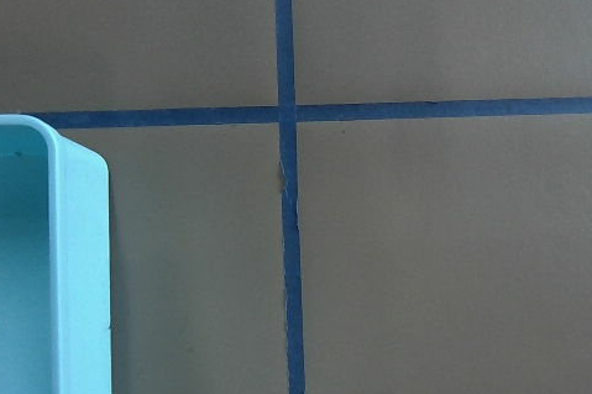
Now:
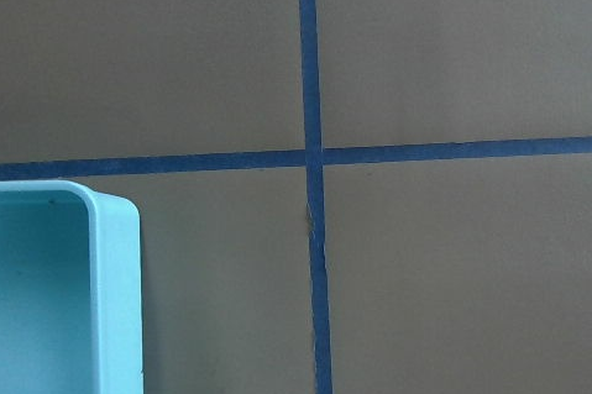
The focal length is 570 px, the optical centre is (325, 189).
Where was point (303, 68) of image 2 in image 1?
[277, 23]
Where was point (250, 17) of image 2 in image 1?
out of view
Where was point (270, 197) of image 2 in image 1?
[242, 153]
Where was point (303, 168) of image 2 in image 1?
[276, 125]
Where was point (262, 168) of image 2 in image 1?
[234, 124]
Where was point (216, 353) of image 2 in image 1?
[186, 311]
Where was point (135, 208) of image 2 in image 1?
[103, 161]
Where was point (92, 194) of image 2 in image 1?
[52, 131]
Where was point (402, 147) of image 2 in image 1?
[376, 105]
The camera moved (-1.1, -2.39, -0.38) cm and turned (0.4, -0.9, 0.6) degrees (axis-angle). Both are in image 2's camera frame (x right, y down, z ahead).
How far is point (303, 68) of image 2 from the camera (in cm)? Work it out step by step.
Same point in image 1: (277, 23)
Lens distortion: small
Corrected for the turn = (277, 23) rotated by (-0.4, 0.9, -0.6) degrees = (284, 28)
Shift in y = 28 − 68 = -40 px
Pixels from centre = 28 − 189 = -161 px
Depth = (focal length × move down − pixels from centre × move ahead) ÷ shift = (570 × (-2.39) − (-161) × (-0.38)) ÷ (-40) = (-1362.3 − 61.18) ÷ (-40) = -1423.48 ÷ (-40) = 35.6 cm
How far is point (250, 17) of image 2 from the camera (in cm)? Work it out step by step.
Same point in image 1: out of view, so can't triangulate
Depth by eye ≈ 34.9 cm
